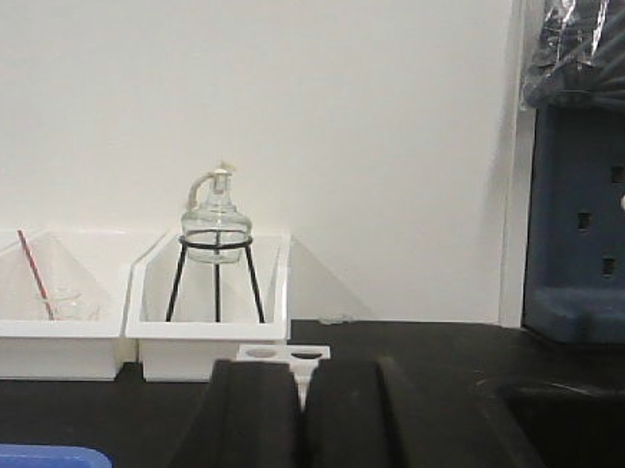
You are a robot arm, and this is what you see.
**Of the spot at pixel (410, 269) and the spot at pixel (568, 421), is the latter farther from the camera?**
No

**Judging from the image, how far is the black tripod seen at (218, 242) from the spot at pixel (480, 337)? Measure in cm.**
34.8 cm

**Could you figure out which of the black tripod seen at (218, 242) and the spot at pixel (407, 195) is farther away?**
The spot at pixel (407, 195)

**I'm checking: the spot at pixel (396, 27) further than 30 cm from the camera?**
Yes

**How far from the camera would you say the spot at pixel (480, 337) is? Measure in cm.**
87.2 cm

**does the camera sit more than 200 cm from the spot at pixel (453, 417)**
No

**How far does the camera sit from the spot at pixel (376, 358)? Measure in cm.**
79.5 cm

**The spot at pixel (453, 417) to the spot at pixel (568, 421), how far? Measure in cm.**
14.3 cm

